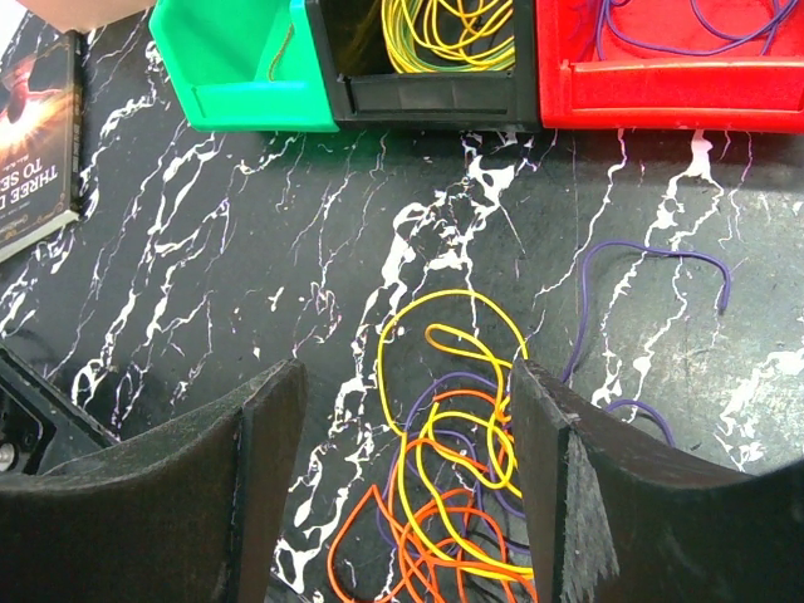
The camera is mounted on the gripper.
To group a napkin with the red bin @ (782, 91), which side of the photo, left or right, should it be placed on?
right
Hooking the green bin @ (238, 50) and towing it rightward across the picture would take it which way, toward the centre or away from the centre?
toward the centre
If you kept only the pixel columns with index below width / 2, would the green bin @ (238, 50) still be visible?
yes
